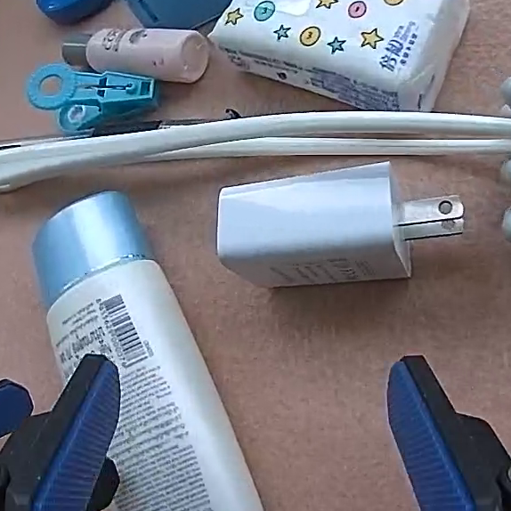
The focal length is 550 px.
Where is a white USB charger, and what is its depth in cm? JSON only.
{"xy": [312, 225], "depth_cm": 13.3}
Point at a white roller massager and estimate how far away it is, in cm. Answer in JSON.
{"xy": [249, 141], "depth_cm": 16.8}
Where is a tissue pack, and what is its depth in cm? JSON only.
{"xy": [347, 16], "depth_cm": 15.7}
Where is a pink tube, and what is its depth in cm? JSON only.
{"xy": [151, 52], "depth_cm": 19.8}
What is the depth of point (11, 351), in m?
0.204
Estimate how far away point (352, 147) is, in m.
0.164
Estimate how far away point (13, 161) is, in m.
0.208
